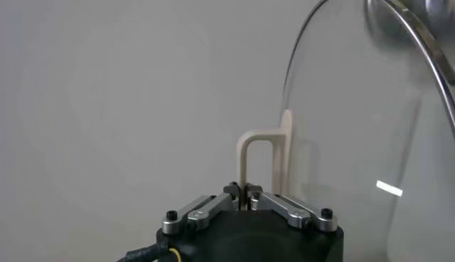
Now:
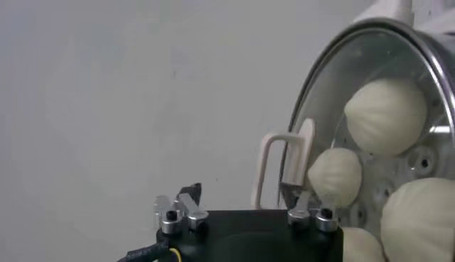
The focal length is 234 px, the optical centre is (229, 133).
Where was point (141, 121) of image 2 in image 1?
out of view
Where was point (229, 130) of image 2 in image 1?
out of view
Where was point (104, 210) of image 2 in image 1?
[157, 78]
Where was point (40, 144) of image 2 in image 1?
[85, 15]
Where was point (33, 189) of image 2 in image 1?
[87, 64]
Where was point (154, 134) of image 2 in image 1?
out of view
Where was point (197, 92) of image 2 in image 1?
out of view
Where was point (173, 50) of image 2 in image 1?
out of view
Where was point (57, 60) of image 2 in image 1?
out of view
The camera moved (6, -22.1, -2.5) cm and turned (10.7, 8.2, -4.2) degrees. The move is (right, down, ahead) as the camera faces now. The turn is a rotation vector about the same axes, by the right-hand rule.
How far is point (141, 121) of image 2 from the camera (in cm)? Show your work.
Same point in image 1: out of view, so can't triangulate
Depth by eye ~ 53.8 cm
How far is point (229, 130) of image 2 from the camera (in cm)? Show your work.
Same point in image 1: out of view, so can't triangulate
Depth by eye ~ 54.1 cm
